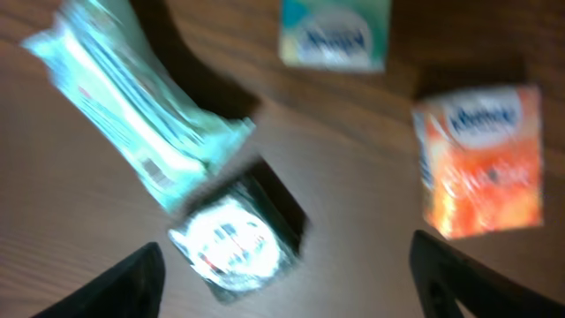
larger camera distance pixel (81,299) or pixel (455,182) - pixel (455,182)
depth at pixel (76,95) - 158 mm
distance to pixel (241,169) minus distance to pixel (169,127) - 41 mm
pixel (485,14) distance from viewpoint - 152 mm
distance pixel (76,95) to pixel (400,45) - 183 mm
